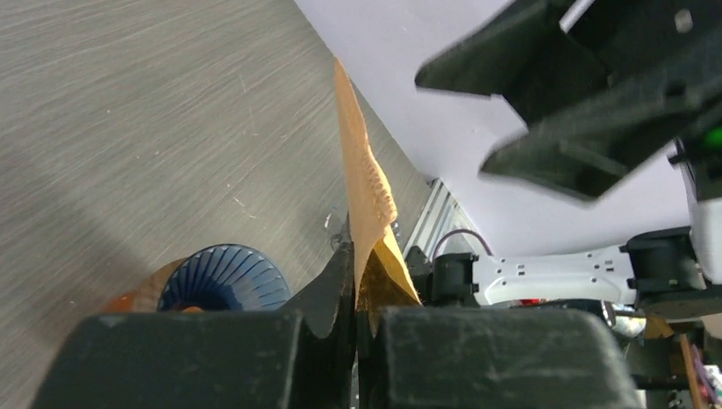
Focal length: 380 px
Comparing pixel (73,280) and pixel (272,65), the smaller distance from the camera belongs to pixel (73,280).
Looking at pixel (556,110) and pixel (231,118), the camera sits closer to pixel (556,110).
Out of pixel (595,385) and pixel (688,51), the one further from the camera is pixel (688,51).
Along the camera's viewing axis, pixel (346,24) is 0.71 meters out.
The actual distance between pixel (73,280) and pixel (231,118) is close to 0.27 meters.
